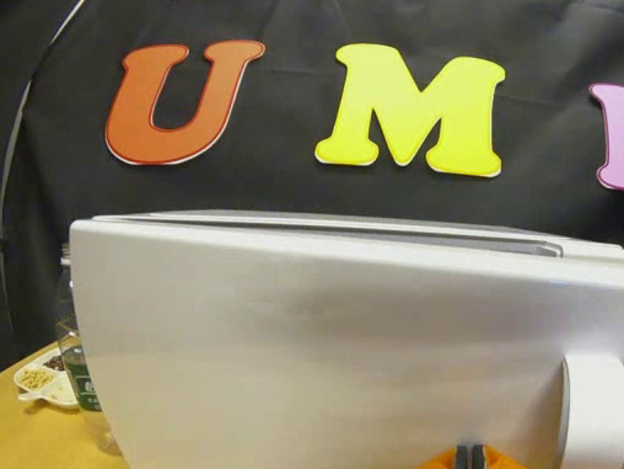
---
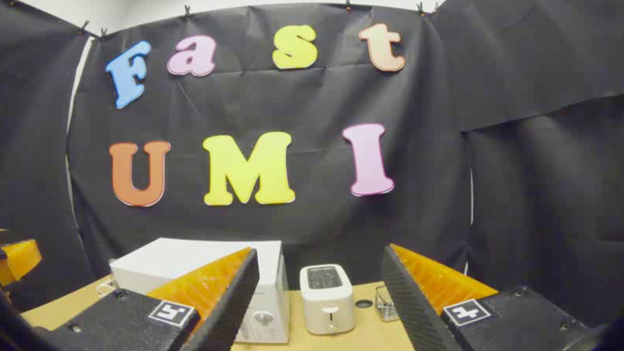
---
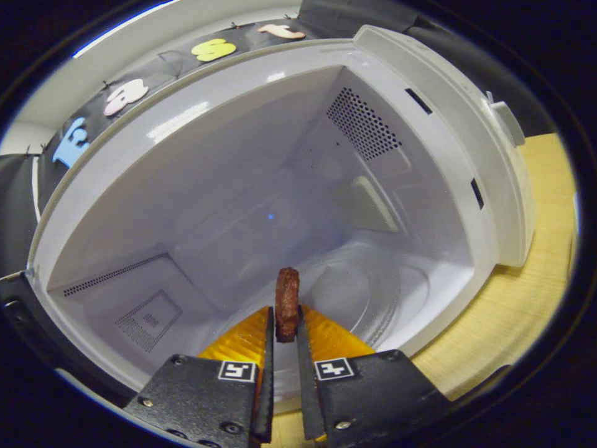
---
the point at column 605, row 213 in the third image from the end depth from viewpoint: 60 centimeters
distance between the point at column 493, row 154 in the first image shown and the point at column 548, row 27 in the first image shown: 40 centimeters
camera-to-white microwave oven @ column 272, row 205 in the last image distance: 31 centimeters
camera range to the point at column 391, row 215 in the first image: 69 centimeters
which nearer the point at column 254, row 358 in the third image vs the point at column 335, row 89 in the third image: the point at column 254, row 358 in the third image
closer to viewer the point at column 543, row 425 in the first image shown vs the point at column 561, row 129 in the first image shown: the point at column 543, row 425 in the first image shown
